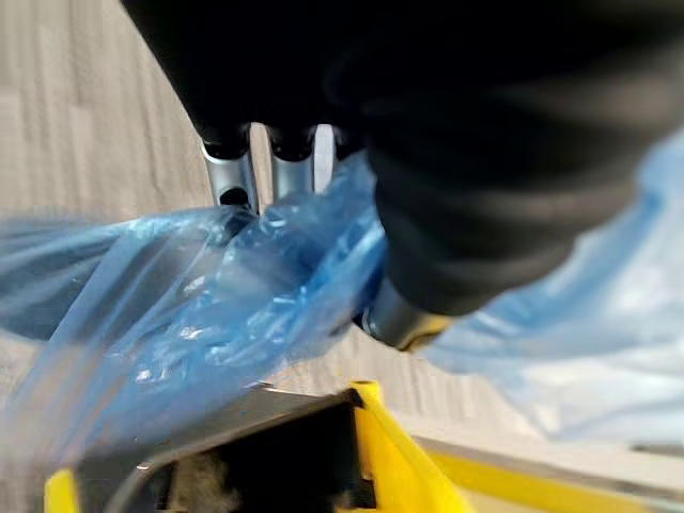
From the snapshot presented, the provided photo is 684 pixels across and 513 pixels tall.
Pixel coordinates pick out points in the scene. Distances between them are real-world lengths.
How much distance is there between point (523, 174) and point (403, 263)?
3.0 cm

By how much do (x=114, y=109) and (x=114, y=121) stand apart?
0.02 m

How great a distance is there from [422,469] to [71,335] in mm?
130

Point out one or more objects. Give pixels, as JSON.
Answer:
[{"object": "blue film", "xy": [214, 321]}]

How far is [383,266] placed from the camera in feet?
0.30

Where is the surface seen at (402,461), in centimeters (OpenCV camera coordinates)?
(1.2, 4.3, 7.8)

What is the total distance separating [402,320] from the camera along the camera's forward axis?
93 mm

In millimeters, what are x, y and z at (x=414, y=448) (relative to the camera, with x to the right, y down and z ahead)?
(15, 41, 79)

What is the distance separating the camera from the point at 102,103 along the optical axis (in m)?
0.56

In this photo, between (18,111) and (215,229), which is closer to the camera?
(215,229)

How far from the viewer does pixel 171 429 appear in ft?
0.39

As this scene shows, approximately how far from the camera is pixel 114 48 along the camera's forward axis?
0.58 metres

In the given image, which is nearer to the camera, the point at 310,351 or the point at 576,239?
the point at 576,239

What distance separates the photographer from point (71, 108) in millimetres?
524

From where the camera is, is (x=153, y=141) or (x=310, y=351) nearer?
(x=310, y=351)

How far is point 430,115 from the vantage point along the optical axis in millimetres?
48

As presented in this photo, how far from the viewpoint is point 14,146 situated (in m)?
0.47

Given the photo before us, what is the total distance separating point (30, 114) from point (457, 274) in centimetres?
69.3
